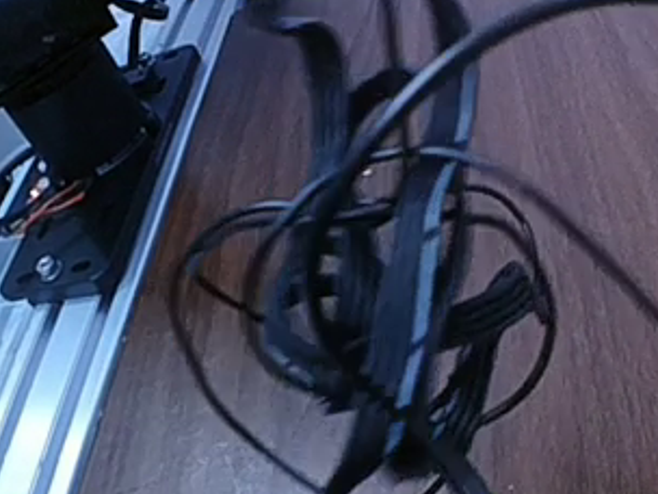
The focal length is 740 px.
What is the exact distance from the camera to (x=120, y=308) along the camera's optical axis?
31.1 centimetres

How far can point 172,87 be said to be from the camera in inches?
16.50

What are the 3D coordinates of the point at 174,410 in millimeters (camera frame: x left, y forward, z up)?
(56, 260, -60)

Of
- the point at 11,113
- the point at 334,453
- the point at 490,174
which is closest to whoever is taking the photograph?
the point at 334,453

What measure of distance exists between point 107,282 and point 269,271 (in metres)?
0.08

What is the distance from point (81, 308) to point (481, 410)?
0.626 feet

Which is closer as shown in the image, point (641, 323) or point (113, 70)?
point (641, 323)

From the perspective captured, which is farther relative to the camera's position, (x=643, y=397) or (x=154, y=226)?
(x=154, y=226)

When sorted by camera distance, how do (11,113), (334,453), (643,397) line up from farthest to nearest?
(11,113) → (334,453) → (643,397)

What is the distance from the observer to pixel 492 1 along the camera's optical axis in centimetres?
38.5

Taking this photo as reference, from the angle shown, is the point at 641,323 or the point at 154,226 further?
the point at 154,226

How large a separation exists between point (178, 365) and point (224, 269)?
4.8 centimetres

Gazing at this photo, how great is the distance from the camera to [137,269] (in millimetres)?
325

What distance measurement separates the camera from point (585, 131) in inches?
11.45

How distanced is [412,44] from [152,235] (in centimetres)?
16.8

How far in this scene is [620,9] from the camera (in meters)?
0.34

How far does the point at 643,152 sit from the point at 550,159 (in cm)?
3.8

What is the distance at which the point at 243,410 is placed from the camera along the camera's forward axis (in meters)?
0.25

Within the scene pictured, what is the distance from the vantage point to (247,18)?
1.548 ft

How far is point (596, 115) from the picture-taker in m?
0.29

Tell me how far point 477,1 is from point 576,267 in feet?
0.66

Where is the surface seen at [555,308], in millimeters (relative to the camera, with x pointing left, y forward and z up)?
(-76, 238, -20)

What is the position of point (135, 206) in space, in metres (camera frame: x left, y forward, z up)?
(0.093, 0.346, 0.020)
